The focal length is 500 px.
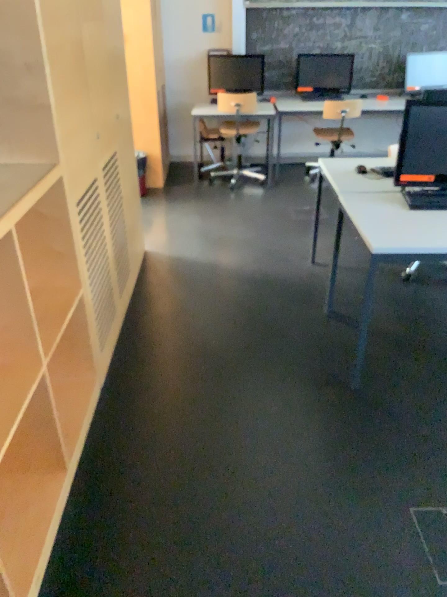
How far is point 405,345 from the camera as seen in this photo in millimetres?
2676

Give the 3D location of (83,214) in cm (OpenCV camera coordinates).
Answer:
(-60, -33, 216)

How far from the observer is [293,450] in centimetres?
204

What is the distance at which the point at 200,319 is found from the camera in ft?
9.63

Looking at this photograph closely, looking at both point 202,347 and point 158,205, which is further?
point 158,205

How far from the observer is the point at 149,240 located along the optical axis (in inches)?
157

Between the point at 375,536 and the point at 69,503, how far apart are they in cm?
107

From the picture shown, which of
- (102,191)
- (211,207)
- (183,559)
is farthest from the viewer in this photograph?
(211,207)

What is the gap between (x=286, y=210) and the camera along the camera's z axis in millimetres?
4605

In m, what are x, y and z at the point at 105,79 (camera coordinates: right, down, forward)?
(-0.62, -1.11, 2.63)

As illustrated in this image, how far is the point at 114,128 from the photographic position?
116 inches

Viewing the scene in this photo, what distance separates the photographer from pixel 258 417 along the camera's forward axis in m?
2.21

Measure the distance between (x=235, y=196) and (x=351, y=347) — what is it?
8.76 feet

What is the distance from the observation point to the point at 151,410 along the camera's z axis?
7.38 feet

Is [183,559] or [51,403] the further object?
[51,403]

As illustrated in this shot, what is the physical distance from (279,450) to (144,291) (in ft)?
5.04

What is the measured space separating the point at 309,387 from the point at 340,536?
783 millimetres

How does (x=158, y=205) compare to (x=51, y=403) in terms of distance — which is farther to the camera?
(x=158, y=205)

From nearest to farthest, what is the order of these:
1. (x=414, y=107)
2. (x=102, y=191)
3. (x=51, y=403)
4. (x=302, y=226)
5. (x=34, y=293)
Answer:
(x=51, y=403), (x=34, y=293), (x=414, y=107), (x=102, y=191), (x=302, y=226)

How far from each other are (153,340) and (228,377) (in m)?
0.52

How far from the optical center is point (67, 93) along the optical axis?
199 cm

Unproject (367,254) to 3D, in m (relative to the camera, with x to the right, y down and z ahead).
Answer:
(0.59, -0.15, 2.05)

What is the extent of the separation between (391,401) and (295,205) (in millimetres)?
2753
